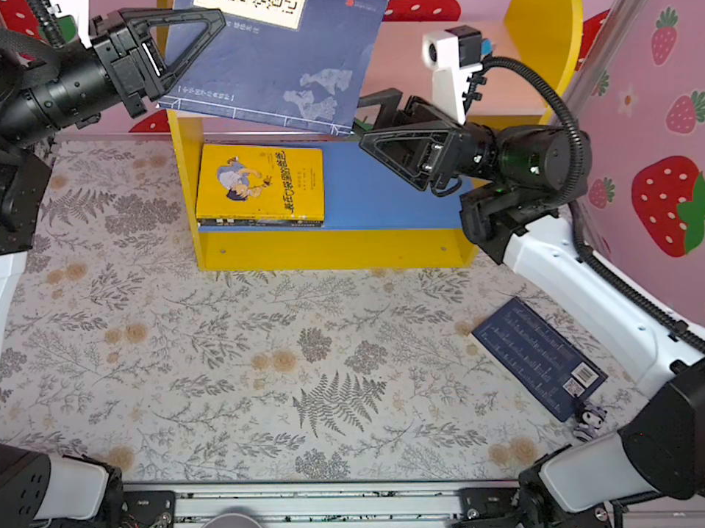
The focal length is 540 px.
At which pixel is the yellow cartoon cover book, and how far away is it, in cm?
(240, 186), 90.8 cm
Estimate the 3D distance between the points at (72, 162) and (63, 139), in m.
0.097
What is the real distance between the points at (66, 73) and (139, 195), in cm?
75.2
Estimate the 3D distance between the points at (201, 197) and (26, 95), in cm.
51.0
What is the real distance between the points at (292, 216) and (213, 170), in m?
0.160
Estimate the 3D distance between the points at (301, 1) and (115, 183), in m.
0.812
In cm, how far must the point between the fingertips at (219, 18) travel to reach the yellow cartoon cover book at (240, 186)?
48.7
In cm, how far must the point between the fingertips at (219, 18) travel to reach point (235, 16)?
1.3
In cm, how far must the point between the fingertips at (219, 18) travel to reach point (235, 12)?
1.5
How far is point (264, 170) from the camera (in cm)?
92.9
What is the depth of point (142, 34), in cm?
40.5
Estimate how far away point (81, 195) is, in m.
1.136
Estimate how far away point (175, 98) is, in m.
0.454
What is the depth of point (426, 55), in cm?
51.9
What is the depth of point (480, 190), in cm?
59.4
